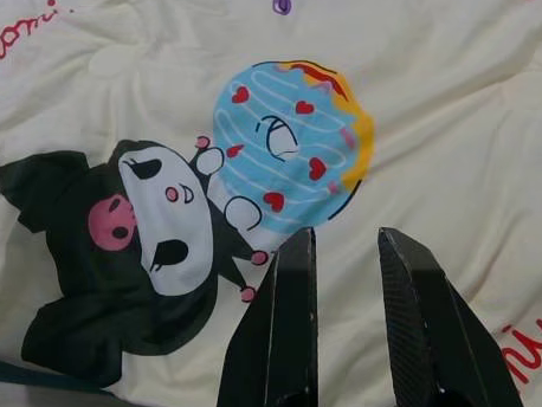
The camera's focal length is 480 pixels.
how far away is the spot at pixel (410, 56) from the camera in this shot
36.2 cm.
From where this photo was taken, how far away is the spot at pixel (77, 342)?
33.5 cm.
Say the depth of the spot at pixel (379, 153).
33.1 cm.
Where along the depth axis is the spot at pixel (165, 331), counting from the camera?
33.2 cm.
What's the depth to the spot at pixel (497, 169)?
30.9 cm.
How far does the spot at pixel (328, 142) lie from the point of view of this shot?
33.9 cm.
